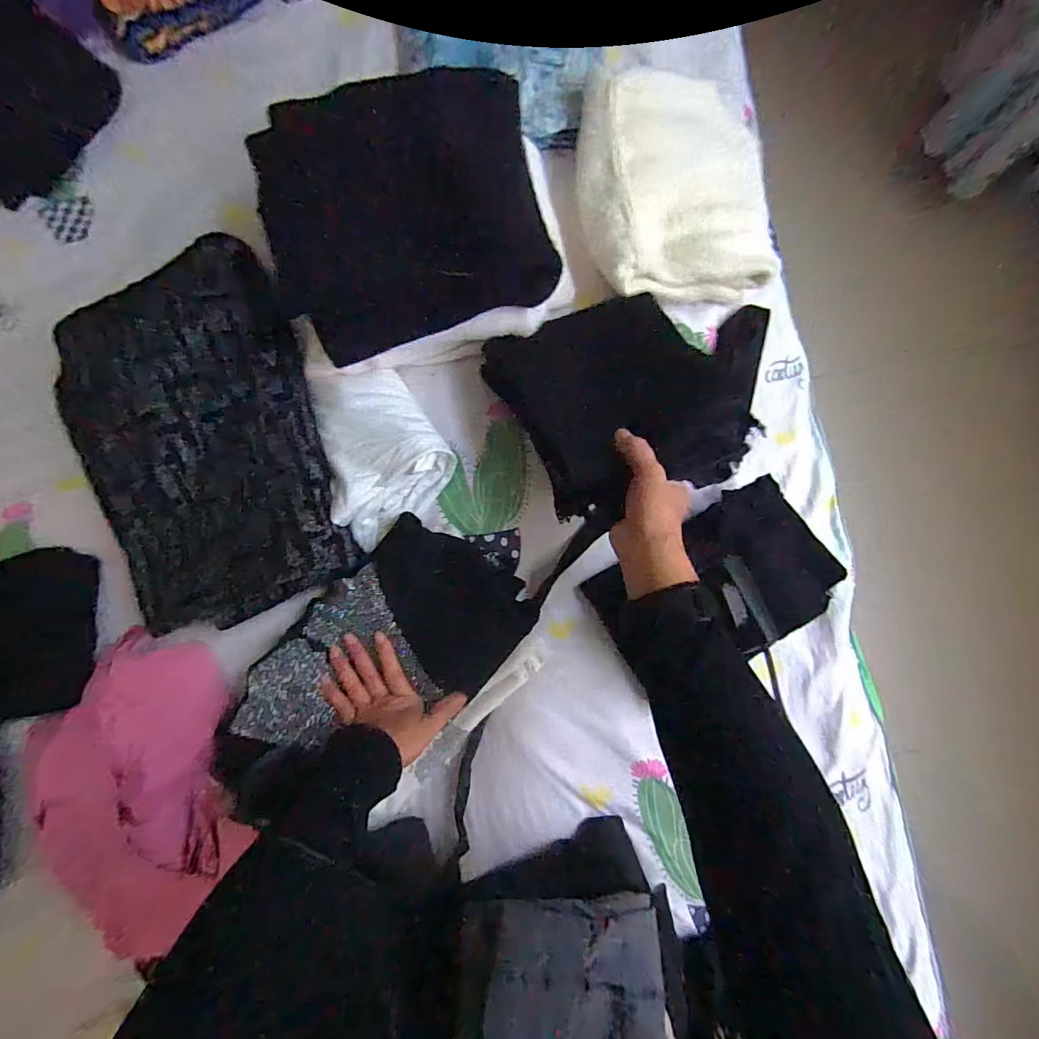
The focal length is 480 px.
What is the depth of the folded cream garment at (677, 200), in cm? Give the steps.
Opposite edges: (672, 72), (672, 302)
Real span ≈ 25.9 cm
Span in pixels = 302 - 72 = 230 px
Depth = focal length * real span / span in pixels = 480 * 25.9 / 230 = 54.1 cm
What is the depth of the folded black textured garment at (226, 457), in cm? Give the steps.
Opposite edges: (137, 281), (273, 607)
Real span ≈ 38.9 cm
Span in pixels = sqrt((273 - 137)^2 + (607 - 281)^2) = 353 px
Depth = focal length * real span / span in pixels = 480 * 38.9 / 353 = 52.9 cm
